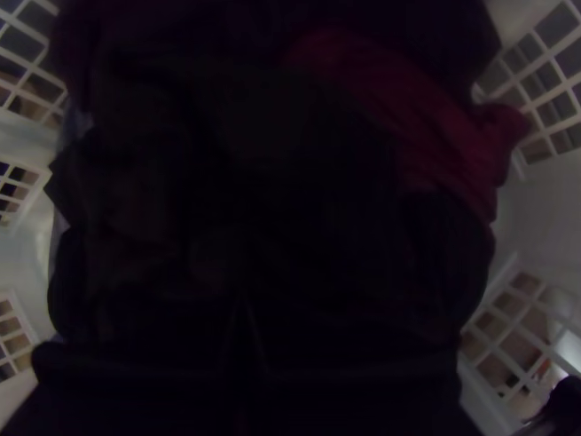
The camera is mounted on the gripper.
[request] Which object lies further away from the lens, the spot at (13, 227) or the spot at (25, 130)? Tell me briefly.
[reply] The spot at (13, 227).
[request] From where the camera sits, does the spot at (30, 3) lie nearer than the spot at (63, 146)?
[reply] Yes
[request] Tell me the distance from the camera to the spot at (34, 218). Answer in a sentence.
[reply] Its depth is about 23.7 cm.
